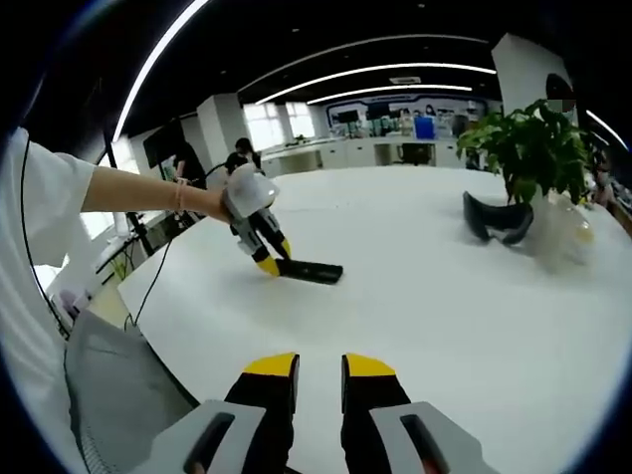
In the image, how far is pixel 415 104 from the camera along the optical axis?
12.449ft

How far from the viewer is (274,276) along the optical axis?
1.294 ft

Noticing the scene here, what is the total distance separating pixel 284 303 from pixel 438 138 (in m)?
2.99

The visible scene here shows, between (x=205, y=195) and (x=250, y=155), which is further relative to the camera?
(x=250, y=155)

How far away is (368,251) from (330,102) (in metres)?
5.78

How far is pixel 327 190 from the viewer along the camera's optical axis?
80.6 centimetres

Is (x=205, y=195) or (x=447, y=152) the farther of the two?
(x=447, y=152)

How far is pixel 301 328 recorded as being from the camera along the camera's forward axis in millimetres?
276

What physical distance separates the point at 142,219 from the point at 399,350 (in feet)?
8.98

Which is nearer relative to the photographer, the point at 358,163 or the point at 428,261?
the point at 428,261

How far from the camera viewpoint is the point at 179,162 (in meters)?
1.90

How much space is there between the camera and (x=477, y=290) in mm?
247

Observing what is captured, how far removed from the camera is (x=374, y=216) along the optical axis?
53.2 cm

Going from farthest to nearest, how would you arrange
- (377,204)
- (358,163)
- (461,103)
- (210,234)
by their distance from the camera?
1. (461,103)
2. (358,163)
3. (210,234)
4. (377,204)

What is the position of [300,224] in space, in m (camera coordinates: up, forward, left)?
(0.035, 0.584, 0.044)

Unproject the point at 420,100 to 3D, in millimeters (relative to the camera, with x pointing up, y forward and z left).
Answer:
(3235, 3665, -2393)

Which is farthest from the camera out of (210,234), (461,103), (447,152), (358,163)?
(461,103)

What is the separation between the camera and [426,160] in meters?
2.89

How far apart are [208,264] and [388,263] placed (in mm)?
437

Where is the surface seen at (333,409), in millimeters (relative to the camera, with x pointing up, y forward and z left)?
(-179, 164, -19)

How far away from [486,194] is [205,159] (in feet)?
14.99

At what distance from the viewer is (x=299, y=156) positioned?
10.552 feet

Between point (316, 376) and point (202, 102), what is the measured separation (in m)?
4.44
